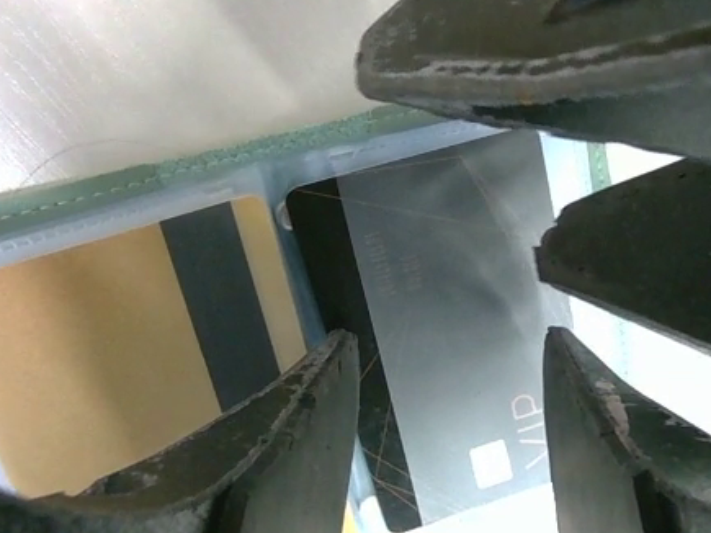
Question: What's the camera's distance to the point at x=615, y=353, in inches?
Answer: 7.2 inches

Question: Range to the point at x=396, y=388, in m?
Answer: 0.162 metres

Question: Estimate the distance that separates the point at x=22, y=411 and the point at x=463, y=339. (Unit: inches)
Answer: 3.5 inches

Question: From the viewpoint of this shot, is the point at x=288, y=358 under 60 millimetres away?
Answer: no

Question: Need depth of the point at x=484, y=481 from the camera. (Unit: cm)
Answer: 17.8 centimetres

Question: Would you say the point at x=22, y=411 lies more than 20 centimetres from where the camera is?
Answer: no

